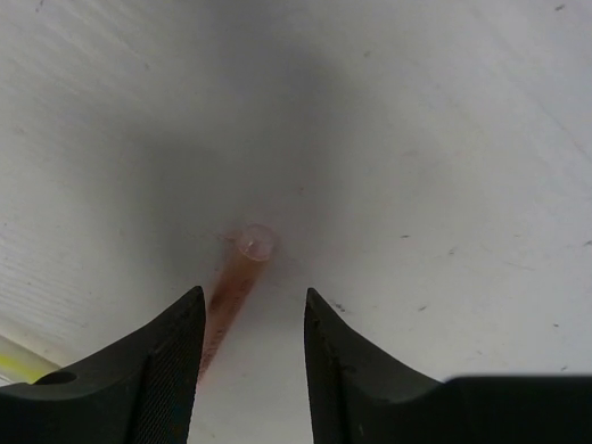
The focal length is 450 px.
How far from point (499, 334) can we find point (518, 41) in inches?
4.54

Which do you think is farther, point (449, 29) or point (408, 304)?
point (408, 304)

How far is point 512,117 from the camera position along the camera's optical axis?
0.119 metres

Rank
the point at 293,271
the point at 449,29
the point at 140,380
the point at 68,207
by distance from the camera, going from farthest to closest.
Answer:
1. the point at 293,271
2. the point at 68,207
3. the point at 449,29
4. the point at 140,380

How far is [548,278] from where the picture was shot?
0.520ft

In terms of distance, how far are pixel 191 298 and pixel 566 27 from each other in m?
0.117

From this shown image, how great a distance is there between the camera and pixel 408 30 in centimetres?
10.4

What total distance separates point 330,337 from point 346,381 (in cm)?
2.6

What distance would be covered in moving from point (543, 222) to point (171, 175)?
4.51 inches

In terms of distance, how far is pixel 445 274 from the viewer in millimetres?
156

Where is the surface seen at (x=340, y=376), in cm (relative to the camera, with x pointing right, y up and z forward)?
(0.8, -2.7, 7.8)

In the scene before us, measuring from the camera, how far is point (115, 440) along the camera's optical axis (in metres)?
0.062

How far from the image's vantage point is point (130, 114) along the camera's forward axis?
113 mm

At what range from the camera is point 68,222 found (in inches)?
5.27

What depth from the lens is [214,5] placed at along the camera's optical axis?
3.89 inches

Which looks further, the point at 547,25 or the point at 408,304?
the point at 408,304

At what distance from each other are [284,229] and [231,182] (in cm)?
2.3

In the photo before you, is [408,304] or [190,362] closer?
[190,362]

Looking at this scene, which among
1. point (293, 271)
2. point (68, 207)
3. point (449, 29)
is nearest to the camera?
point (449, 29)

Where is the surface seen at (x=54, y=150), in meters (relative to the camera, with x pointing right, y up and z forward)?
(-0.066, 0.019, 0.119)

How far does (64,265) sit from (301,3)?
0.362 ft

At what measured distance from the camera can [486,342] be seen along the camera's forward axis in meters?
0.181

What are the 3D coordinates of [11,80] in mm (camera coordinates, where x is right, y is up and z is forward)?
(-69, 35, 106)
